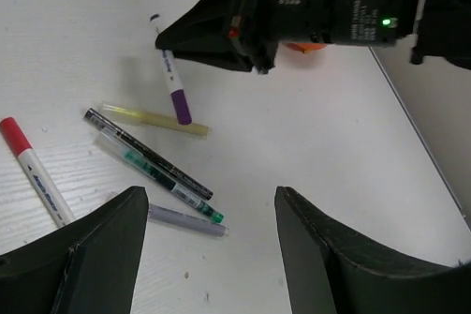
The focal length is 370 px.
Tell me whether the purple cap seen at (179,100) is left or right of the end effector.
Left

